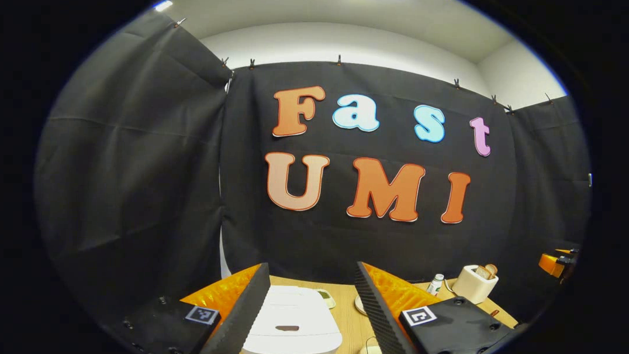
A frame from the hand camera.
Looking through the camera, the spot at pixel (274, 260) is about 95 cm away.
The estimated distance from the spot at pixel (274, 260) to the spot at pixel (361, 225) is 54 cm.
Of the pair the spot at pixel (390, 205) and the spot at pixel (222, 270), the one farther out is the spot at pixel (222, 270).
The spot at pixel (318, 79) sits 94 cm from the camera.
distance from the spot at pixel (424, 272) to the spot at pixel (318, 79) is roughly 138 cm
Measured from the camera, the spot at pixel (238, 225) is 99 cm away.
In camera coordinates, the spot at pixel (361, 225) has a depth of 87 cm.
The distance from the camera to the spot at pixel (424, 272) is 79 cm.
